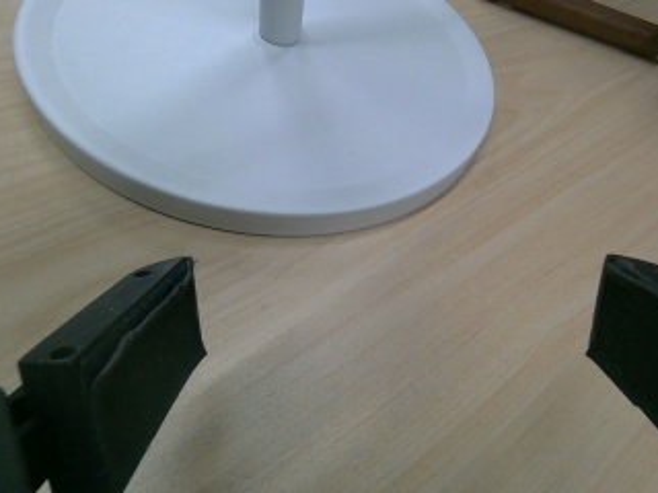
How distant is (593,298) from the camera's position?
6.62 inches

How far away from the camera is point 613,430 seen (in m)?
0.14

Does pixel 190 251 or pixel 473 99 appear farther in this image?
pixel 473 99

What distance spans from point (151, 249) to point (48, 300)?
0.107 feet

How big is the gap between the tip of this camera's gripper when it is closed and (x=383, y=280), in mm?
46

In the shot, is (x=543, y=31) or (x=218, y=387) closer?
(x=218, y=387)

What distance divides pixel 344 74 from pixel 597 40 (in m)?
0.19

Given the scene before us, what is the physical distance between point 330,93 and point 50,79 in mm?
106

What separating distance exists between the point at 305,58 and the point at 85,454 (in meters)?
0.18

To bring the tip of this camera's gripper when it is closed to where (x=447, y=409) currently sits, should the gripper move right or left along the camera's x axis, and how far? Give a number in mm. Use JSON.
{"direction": "right", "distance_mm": 22}

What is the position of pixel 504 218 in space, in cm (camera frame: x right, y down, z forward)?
(7.4, -1.2, 18.3)

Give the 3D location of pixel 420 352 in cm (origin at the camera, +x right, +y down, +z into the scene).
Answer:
(3.0, 3.5, 14.6)

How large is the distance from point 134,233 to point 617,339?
143mm

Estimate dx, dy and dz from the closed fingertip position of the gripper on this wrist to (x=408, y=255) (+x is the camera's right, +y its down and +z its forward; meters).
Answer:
(0.014, -0.004, 0.053)

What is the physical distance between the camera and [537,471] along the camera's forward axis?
13.2 cm

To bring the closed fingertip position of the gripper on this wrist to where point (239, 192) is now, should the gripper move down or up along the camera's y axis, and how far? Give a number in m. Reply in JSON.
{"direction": "up", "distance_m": 0.026}

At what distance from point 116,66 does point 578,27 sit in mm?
269

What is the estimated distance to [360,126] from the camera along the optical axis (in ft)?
0.61

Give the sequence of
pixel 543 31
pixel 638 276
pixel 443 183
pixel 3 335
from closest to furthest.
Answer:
pixel 638 276 < pixel 3 335 < pixel 443 183 < pixel 543 31

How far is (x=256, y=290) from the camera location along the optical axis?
150mm

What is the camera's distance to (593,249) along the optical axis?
0.597ft

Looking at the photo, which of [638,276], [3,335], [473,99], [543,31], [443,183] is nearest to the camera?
[638,276]

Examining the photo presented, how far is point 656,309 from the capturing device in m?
0.07

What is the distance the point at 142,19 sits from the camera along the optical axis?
19.8cm

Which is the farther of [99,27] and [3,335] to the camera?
[99,27]

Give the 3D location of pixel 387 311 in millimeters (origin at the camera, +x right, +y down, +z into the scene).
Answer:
(20, 22, 153)

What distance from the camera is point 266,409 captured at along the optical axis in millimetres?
130
